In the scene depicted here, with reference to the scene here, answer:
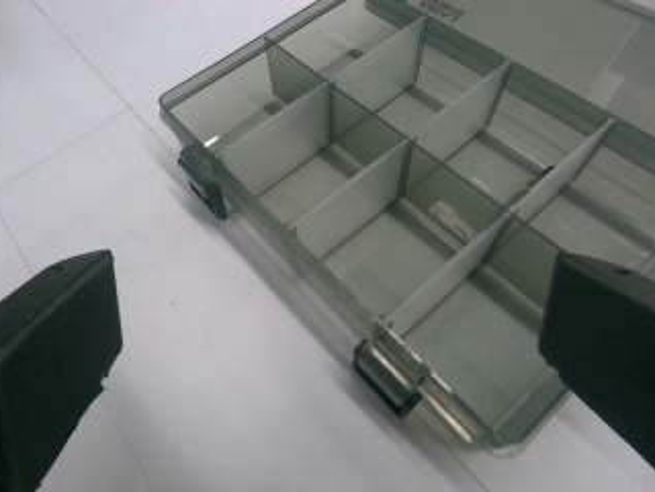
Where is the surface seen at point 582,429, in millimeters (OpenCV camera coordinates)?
(92, 66, 169)

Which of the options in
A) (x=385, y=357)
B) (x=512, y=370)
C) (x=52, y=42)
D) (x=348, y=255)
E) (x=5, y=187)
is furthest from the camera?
(x=52, y=42)

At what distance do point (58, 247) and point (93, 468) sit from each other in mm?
107

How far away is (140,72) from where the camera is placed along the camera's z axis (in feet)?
0.890

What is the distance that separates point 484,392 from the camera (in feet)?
0.571

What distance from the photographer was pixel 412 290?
7.67 inches

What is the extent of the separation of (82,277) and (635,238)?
0.716 ft

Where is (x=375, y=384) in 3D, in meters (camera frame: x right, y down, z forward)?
(0.017, 0.050, 0.164)

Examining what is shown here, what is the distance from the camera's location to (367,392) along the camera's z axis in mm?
176

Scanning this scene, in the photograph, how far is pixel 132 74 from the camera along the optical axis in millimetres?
270

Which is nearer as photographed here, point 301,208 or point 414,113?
point 301,208

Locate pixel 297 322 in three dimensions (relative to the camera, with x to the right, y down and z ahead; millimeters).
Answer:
(-13, 33, 190)

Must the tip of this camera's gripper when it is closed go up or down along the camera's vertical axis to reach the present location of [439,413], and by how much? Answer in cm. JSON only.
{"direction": "down", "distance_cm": 4.6}

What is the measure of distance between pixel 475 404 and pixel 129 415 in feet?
0.443

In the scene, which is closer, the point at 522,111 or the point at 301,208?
the point at 301,208

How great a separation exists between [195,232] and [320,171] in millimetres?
70

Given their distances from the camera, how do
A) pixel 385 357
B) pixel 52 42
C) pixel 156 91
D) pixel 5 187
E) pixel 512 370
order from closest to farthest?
pixel 385 357, pixel 512 370, pixel 5 187, pixel 156 91, pixel 52 42

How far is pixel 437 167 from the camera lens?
0.180 metres

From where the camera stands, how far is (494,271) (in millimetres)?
196

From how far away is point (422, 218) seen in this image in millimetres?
210

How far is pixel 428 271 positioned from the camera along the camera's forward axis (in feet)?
0.652

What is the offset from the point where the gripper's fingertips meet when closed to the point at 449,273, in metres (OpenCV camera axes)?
(0.044, 0.003, 0.048)

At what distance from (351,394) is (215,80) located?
155 millimetres

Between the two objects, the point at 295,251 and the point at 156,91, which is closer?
the point at 295,251

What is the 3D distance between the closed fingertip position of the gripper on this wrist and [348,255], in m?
0.091

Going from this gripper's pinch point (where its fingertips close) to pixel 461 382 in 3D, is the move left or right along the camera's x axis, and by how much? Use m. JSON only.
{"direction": "right", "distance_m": 0.052}

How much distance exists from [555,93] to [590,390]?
0.149 metres
